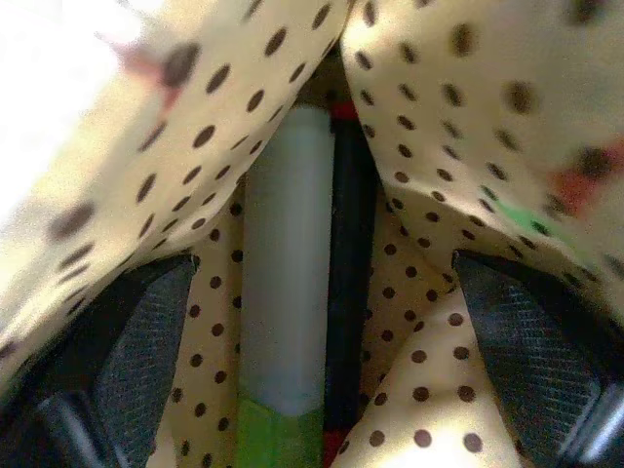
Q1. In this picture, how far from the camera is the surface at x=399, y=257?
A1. 11.7 centimeters.

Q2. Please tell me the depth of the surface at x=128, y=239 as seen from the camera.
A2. 7.0 centimeters.

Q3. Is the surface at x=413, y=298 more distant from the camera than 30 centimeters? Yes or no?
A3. No.

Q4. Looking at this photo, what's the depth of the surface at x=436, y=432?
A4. 8.3 centimeters.

